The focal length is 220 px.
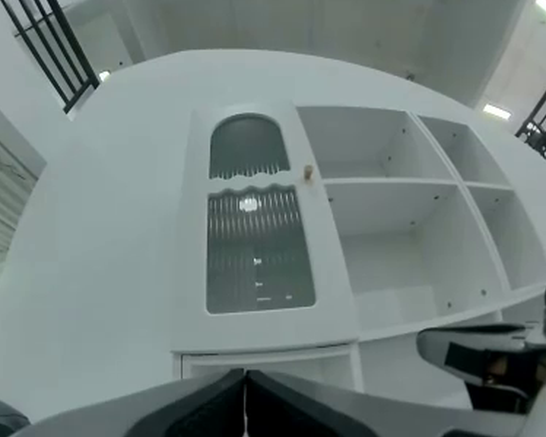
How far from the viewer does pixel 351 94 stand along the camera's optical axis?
1.286 m

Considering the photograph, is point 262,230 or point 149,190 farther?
point 149,190

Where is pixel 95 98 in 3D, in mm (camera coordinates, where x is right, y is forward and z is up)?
(-1459, 1480, 1111)

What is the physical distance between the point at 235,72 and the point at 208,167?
52.80 inches

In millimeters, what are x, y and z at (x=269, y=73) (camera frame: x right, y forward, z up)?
(-4, 1427, 991)

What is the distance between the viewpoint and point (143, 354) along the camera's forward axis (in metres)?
0.474

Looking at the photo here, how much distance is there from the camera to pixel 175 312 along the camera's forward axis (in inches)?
12.23

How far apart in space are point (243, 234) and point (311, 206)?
0.143 m

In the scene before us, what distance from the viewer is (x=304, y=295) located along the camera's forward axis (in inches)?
13.40

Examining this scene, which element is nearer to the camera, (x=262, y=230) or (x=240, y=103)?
(x=262, y=230)

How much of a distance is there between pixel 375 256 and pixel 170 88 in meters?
1.605

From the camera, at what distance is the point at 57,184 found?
891mm

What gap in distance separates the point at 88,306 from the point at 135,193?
18.78 inches

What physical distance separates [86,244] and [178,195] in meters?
0.420

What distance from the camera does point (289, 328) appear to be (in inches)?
12.02

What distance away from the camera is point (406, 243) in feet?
2.279

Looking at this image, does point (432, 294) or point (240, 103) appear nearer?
point (432, 294)

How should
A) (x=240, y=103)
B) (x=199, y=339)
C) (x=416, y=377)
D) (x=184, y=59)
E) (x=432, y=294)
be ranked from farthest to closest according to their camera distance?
(x=184, y=59) → (x=240, y=103) → (x=432, y=294) → (x=416, y=377) → (x=199, y=339)

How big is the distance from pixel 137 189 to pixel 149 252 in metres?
0.324

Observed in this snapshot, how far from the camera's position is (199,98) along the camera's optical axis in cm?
123.3

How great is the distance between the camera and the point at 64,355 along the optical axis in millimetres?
439

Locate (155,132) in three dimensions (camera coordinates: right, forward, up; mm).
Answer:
(-597, 1051, 474)

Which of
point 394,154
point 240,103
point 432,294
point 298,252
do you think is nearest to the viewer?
point 298,252
